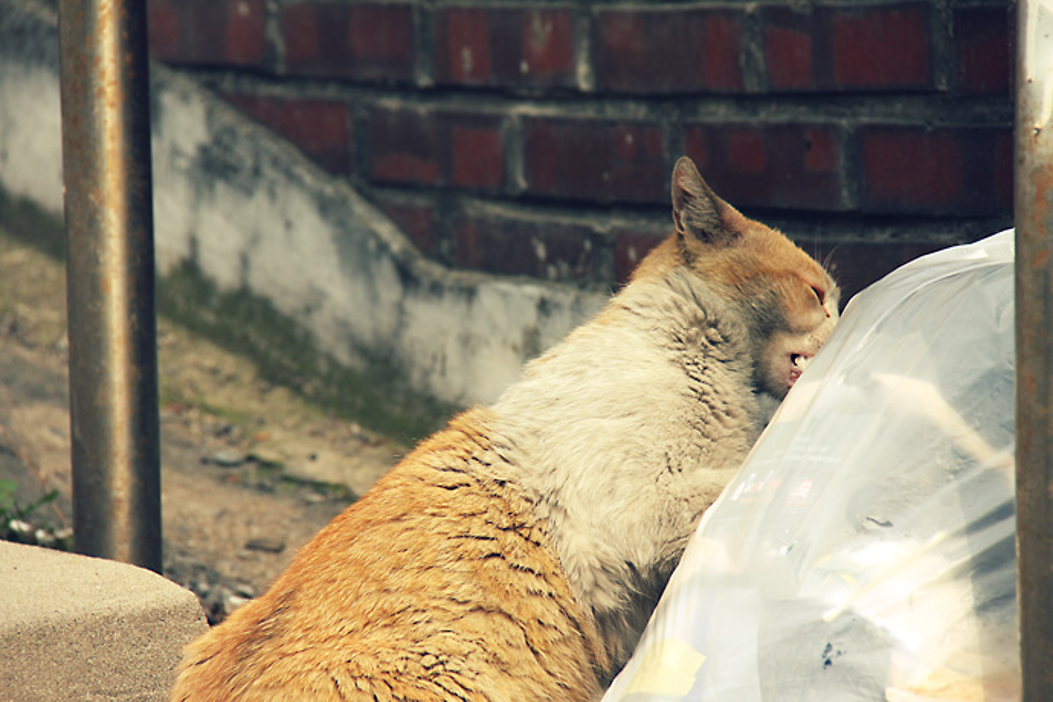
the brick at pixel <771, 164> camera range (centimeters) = 206
